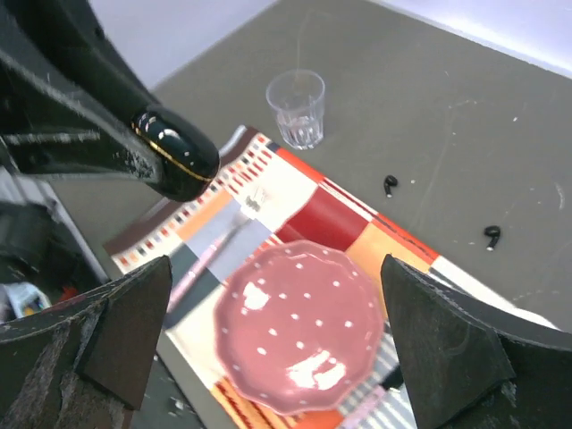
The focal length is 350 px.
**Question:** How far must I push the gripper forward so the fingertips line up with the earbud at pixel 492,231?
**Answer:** 179 millimetres

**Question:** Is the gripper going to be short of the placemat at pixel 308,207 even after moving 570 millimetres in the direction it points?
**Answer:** no

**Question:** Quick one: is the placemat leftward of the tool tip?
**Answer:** no

